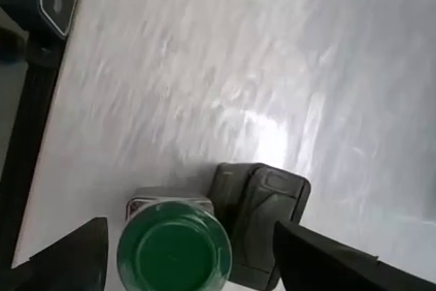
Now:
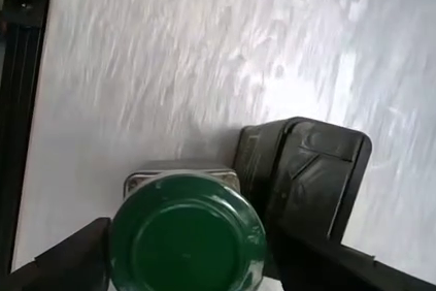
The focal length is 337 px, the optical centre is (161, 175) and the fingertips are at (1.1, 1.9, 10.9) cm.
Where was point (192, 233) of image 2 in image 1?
[181, 244]
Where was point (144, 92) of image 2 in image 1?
[140, 129]
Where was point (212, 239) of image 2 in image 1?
[195, 249]
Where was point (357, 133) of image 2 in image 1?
[301, 178]
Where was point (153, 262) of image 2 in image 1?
[150, 263]
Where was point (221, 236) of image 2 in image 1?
[199, 246]
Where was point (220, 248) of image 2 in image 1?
[199, 256]
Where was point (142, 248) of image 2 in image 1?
[143, 252]
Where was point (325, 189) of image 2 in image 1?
[276, 216]
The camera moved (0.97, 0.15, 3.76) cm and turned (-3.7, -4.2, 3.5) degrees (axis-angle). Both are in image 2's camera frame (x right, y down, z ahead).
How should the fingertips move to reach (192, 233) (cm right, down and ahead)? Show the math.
Match in image 1: (181, 244)
Lens distortion: small
Corrected for the turn = (181, 244) rotated by (3.7, 4.2, -3.5) degrees = (209, 220)
Shift in x = 209 - 192 = 17 px
Pixels from centre = 209 - 161 = 48 px
Depth = (focal length · move right - pixels from centre · move ahead) / shift = (337 · 0.97 - 48 · 3.76) / 17 = (326.89 - 180.48) / 17 = 146.41 / 17 = 8.6 cm
Right of the camera = (x - centre x) · depth / focal length = (192 - 161) · 8.6 / 337 = 0.8 cm
Down from the camera = (y - centre y) · depth / focal length = (233 - 175) · 8.6 / 337 = 1.5 cm
Offset = (right, down, depth) - fingertips = (0.8, 1.5, 8.6) - (1.1, 1.9, 10.9) = (-0.3, -0.4, -2.3) cm
Between the fingers? maybe
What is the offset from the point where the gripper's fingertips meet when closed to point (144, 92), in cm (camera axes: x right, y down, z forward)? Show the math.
Match in image 1: (140, 129)
Lens distortion: small
Corrected for the turn = (140, 129) rotated by (3.7, 4.2, -3.5) degrees = (161, 107)
Shift in x = 161 - 144 = 17 px
Pixels from centre = 161 - 161 = 0 px
Depth = (focal length · move right - pixels from centre · move ahead) / shift = (337 · 0.97 - 0 · 3.76) / 17 = (326.89 - 0) / 17 = 326.89 / 17 = 19.2 cm
Right of the camera = (x - centre x) · depth / focal length = (144 - 161) · 19.2 / 337 = -1.0 cm
Down from the camera = (y - centre y) · depth / focal length = (92 - 175) · 19.2 / 337 = -4.7 cm
Offset = (right, down, depth) - fingertips = (-1.0, -4.7, 19.2) - (1.1, 1.9, 10.9) = (-2.1, -6.6, 8.3) cm
Between the fingers? no
